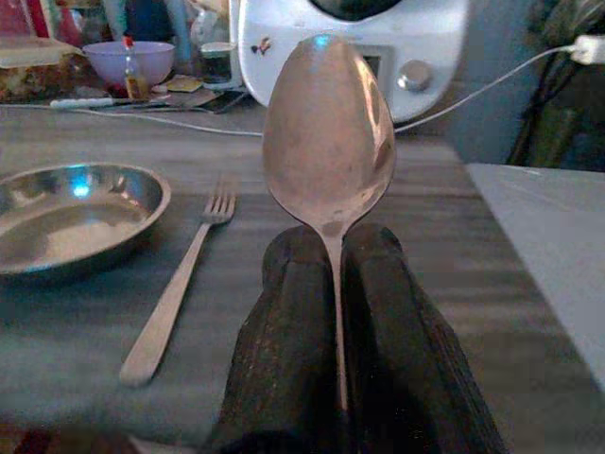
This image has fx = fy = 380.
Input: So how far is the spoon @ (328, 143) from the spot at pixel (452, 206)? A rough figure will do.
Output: 25 cm.
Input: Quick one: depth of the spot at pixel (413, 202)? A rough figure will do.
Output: 34 cm.
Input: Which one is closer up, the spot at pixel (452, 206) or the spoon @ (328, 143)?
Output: The spoon @ (328, 143).
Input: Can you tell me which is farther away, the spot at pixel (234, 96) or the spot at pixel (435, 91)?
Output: The spot at pixel (234, 96).
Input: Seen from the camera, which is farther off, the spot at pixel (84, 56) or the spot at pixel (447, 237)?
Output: The spot at pixel (84, 56).
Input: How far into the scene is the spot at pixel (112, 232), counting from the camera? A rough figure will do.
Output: 28 cm.
